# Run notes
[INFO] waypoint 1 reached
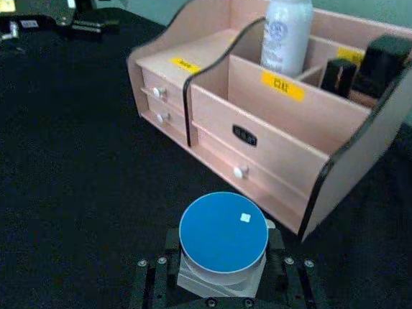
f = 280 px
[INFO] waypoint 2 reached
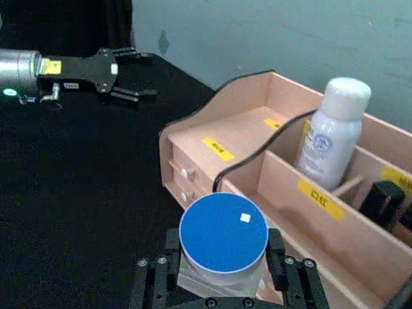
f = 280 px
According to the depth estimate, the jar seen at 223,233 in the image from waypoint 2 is 148 mm from the camera.
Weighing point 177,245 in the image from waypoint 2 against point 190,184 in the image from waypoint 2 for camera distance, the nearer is point 177,245 in the image from waypoint 2.
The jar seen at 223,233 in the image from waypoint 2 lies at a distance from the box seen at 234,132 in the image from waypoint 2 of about 233 mm.
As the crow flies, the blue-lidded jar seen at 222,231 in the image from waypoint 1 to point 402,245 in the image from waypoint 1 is 196 mm.
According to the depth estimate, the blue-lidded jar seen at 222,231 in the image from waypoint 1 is 148 mm from the camera.
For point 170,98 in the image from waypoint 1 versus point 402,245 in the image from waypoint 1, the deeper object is point 170,98 in the image from waypoint 1.
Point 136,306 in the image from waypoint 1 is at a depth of 114 mm.
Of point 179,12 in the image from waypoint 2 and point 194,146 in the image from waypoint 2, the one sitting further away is point 179,12 in the image from waypoint 2.
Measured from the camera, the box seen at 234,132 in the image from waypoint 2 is 368 mm away.
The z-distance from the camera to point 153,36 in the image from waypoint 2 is 871 mm.
